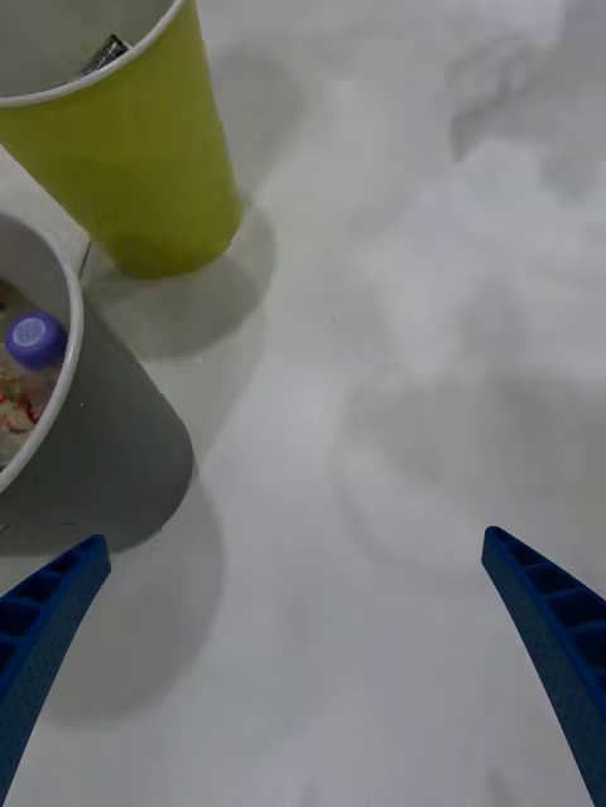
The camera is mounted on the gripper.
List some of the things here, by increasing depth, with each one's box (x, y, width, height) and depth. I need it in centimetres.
plastic bottle: [0, 311, 67, 157], 26.8 cm
gray trash bin: [0, 213, 193, 334], 29.4 cm
yellow-green trash bin: [0, 0, 241, 277], 33.1 cm

